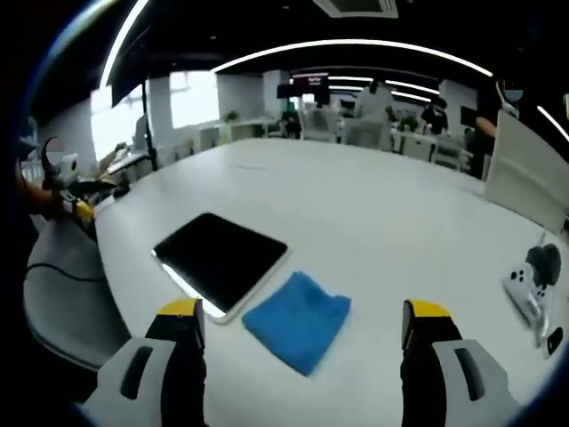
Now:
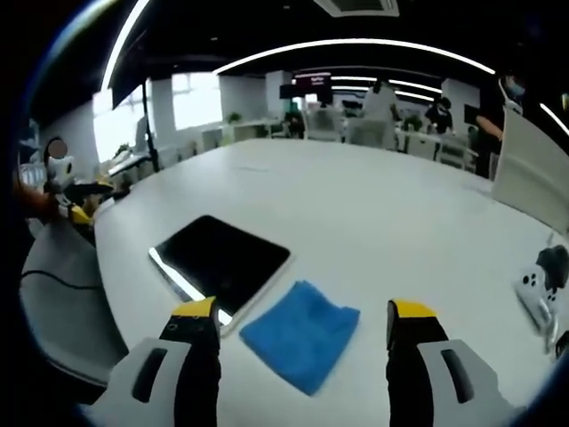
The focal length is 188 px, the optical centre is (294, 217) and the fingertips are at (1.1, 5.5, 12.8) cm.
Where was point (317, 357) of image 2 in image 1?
[313, 340]
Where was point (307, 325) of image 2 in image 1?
[303, 311]
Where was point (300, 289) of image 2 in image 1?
[298, 279]
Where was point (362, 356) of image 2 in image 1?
[354, 340]
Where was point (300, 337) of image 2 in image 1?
[297, 322]
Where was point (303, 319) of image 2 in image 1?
[300, 306]
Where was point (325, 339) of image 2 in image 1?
[320, 324]
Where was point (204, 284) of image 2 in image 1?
[205, 276]
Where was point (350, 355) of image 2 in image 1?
[343, 339]
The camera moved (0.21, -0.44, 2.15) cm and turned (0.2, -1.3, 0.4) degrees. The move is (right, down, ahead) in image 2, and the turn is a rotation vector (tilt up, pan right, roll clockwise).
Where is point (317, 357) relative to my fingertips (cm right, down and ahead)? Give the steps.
In image 1: (313, 340)
Lens distortion: too large to triangulate
Depth by eye ~ 13.8 cm
Right of the camera ~ 2.1 cm
Down from the camera ~ 12.9 cm
From the fingertips = (right, down, depth) - fingertips = (2.1, 12.9, 13.8) - (1.1, 5.5, 12.8) = (1.0, 7.4, 1.0) cm
Between the fingers? no
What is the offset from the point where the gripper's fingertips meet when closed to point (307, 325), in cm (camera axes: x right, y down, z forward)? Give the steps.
In image 1: (303, 311)
Lens distortion: too large to triangulate
Depth by eye ~ 17.0 cm
Right of the camera ~ 1.3 cm
Down from the camera ~ 11.0 cm
From the fingertips = (right, down, depth) - fingertips = (1.3, 11.0, 17.0) - (1.1, 5.5, 12.8) = (0.2, 5.5, 4.2) cm
Between the fingers? no
